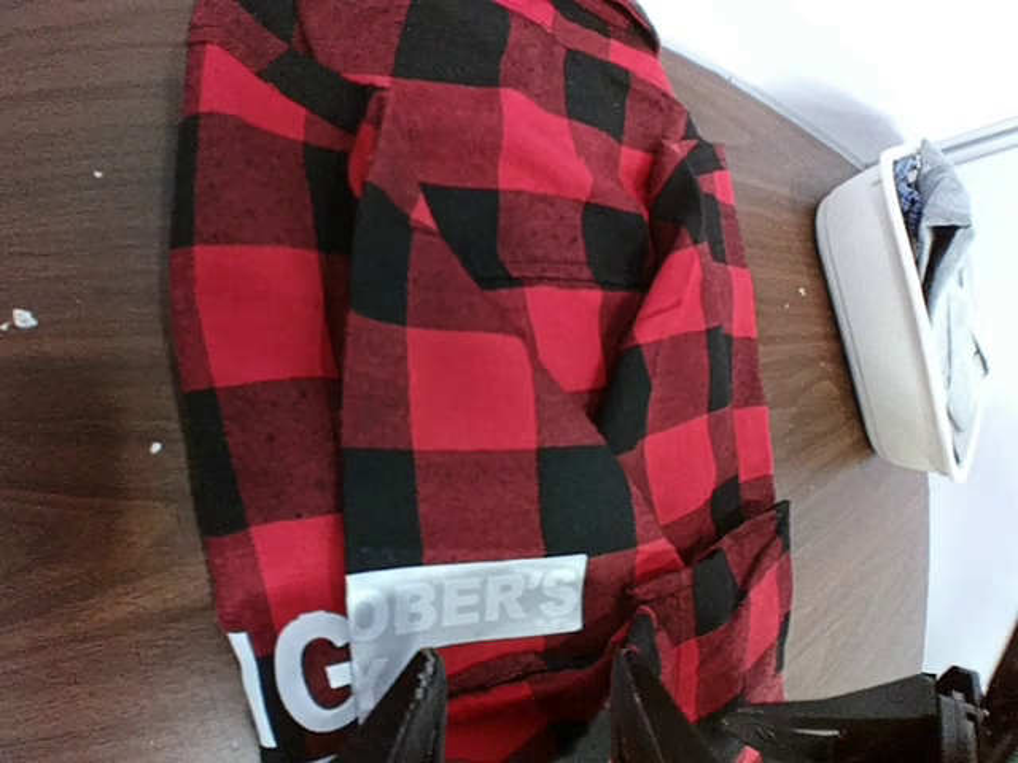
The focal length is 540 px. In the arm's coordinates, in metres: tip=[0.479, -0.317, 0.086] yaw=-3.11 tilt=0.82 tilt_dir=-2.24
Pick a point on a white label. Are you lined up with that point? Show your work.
White label: pixel (404, 611)
Where the gripper would land if it went straight down: (406, 612)
Offset right in the image ≈ 0.000 m
Offset up in the image ≈ 0.000 m
Image right, in the arm's axes = (cos(yaw), sin(yaw)) = (cos(-3.11), sin(-3.11)) = (-1.000, -0.032)
Image up, in the arm's axes = (-sin(yaw), cos(yaw)) = (0.032, -1.000)
Move = offset right × image right + offset up × image up = 0.000 × (-1.000, -0.032) + 0.000 × (0.032, -1.000) = (0.000, 0.000) m
Target = tip + move = (0.479, -0.317) + (0.000, 0.000) = (0.479, -0.317) m
Length of the move = √(0.000² + 0.000²) = 0.000 m
Lined up (within 0.02 m)? 0.000 < 0.02, so yes
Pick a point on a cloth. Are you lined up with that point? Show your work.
Cloth: pixel (462, 286)
Where the gripper would land if it went straight down: (406, 612)
Offset right in the image ≈ 0.013 m
Offset up in the image ≈ 0.098 m
Image right, in the arm's axes = (cos(yaw), sin(yaw)) = (cos(-3.11), sin(-3.11)) = (-1.000, -0.032)
Image up, in the arm's axes = (-sin(yaw), cos(yaw)) = (0.032, -1.000)
Move = offset right × image right + offset up × image up = 0.013 × (-1.000, -0.032) + 0.098 × (0.032, -1.000) = (-0.010, -0.098) m
Target = tip + move = (0.479, -0.317) + (-0.010, -0.098) = (0.469, -0.415) m
Length of the move = √((-0.010)² + (-0.098)²) = 0.099 m
Lined up (within 0.02 m)? 0.099 ≥ 0.02, so no
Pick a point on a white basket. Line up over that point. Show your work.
White basket: pixel (867, 258)
Where the gripper would land if it went straight down: (406, 612)
Offset right in the image ≈ 0.307 m
Offset up in the image ≈ 0.188 m
Image right, in the arm's axes = (cos(yaw), sin(yaw)) = (cos(-3.11), sin(-3.11)) = (-1.000, -0.032)
Image up, in the arm's axes = (-sin(yaw), cos(yaw)) = (0.032, -1.000)
Move = offset right × image right + offset up × image up = 0.307 × (-1.000, -0.032) + 0.188 × (0.032, -1.000) = (-0.301, -0.198) m
Target = tip + move = (0.479, -0.317) + (-0.301, -0.198) = (0.178, -0.515) m
Length of the move = √((-0.301)² + (-0.198)²) = 0.360 m
Lined up already (within 0.02 m)? 0.360 ≥ 0.02, so no
